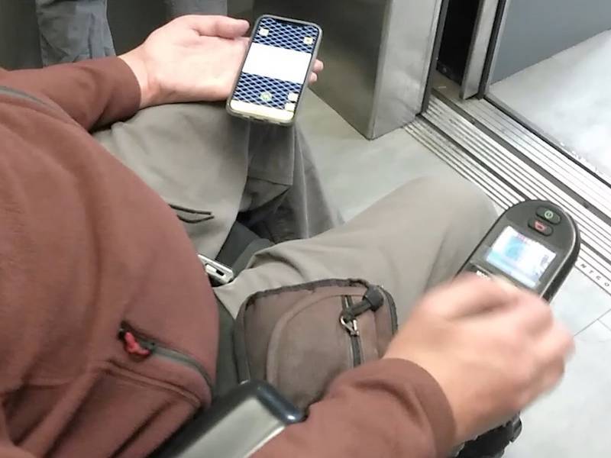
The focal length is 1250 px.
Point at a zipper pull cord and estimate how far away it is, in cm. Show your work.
Pixel: (365, 304)
Edge pixels: (344, 318), (381, 294)
Size in pixels = √((381 − 344)² + (318 − 294)²) = 44 px
True size ≈ 4.8 cm
Distance = focal length × true size ÷ size in pixels = 1250 × 4.8 ÷ 44 = 136.4 cm
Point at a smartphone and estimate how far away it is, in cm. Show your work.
Pixel: (275, 69)
Edge pixels: (253, 118), (298, 20)
Size in pixels = √((298 − 253)² + (118 − 20)²) = 108 px
True size ≈ 13.5 cm
Distance = focal length × true size ÷ size in pixels = 1250 × 13.5 ÷ 108 = 156.2 cm
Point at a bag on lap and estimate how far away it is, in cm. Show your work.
Pixel: (311, 334)
Edge pixels: (237, 357), (396, 310)
Size in pixels = √((396 − 237)² + (357 − 310)²) = 166 px
True size ≈ 17.6 cm
Distance = focal length × true size ÷ size in pixels = 1250 × 17.6 ÷ 166 = 132.5 cm
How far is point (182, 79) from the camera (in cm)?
151.5
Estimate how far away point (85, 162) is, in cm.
126.0
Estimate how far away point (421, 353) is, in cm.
118.5
